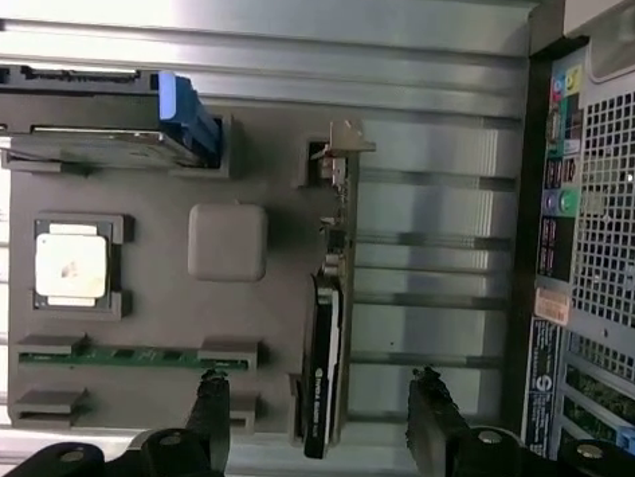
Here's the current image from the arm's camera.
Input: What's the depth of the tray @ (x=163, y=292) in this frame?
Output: Approx. 33.3 cm
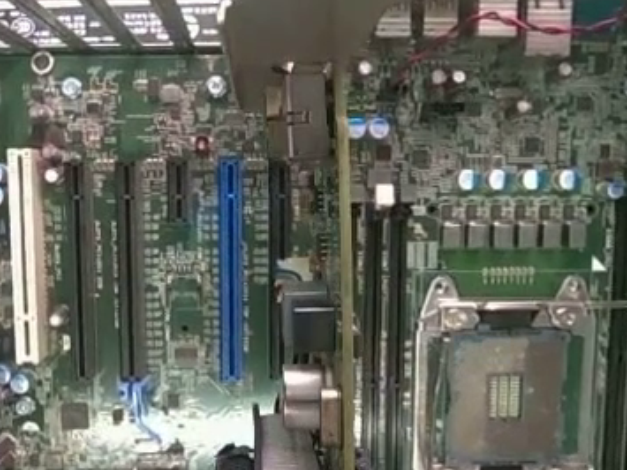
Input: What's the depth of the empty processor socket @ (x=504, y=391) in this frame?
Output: Approx. 30.0 cm
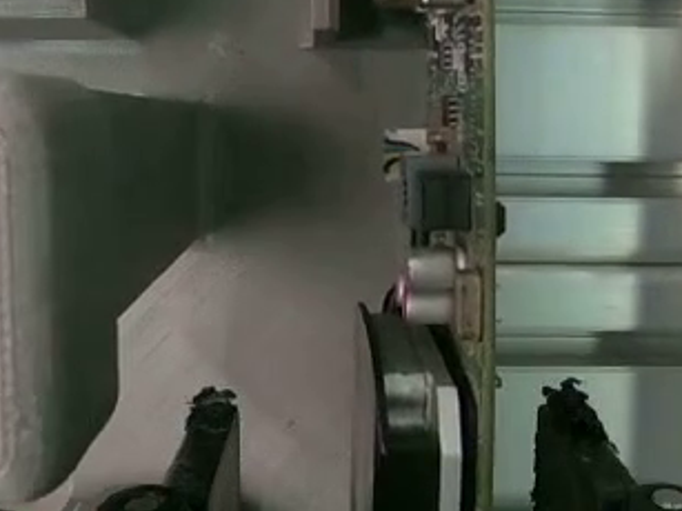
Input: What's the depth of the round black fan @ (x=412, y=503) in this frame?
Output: Approx. 12.6 cm
